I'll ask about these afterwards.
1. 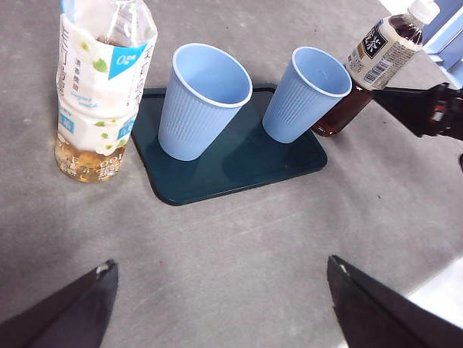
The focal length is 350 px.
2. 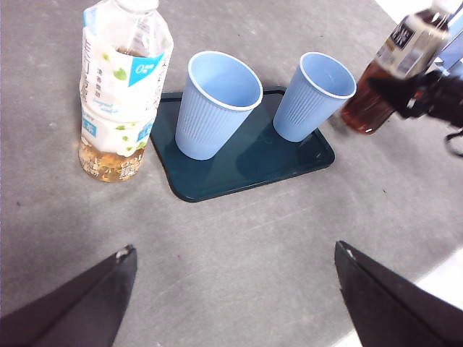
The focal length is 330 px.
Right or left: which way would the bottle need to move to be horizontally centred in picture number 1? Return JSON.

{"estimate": "left"}

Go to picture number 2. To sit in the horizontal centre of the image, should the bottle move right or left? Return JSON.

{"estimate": "right"}

